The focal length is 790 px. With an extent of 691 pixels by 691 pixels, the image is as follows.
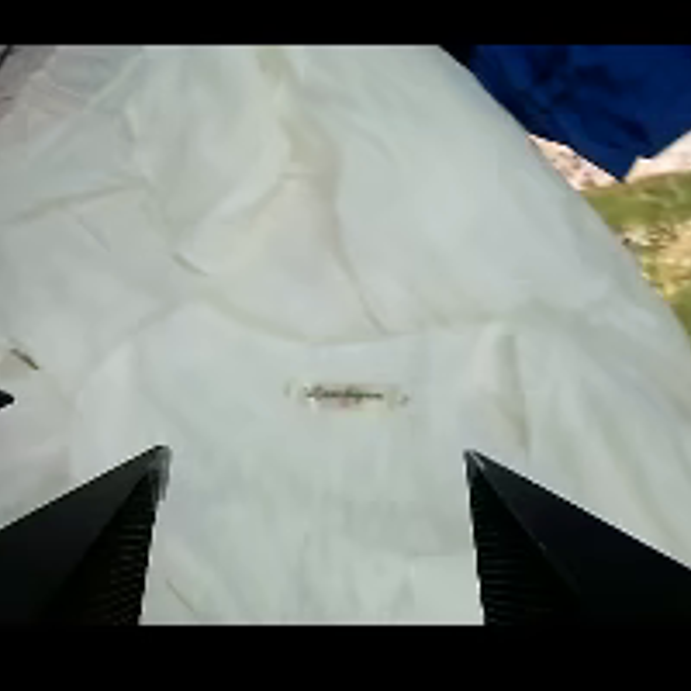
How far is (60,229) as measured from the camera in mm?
544

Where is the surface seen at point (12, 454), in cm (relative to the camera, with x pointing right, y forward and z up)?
(-21.8, 50.7, -7.1)

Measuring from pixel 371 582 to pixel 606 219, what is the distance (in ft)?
0.756

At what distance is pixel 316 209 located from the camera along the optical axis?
470mm

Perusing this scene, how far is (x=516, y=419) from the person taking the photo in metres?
0.406

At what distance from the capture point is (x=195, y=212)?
50.5cm

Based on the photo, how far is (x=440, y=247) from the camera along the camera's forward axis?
436 millimetres

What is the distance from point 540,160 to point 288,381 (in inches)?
7.28

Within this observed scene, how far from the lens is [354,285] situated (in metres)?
0.444

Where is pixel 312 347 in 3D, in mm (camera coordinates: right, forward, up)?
(-19, 452, -1)

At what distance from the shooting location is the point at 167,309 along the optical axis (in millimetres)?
491

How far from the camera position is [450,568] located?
40.3 centimetres

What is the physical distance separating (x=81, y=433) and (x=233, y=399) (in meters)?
0.110

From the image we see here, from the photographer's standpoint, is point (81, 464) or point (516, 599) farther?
point (81, 464)

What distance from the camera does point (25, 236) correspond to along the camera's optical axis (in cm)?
55.1

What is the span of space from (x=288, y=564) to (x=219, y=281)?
17.5 cm

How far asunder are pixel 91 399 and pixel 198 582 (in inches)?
5.49

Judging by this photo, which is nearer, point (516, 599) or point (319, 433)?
point (516, 599)

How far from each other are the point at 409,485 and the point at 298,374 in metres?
0.089

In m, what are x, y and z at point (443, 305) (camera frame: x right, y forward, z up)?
(0.052, 0.426, 0.021)

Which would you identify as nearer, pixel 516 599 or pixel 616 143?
pixel 516 599
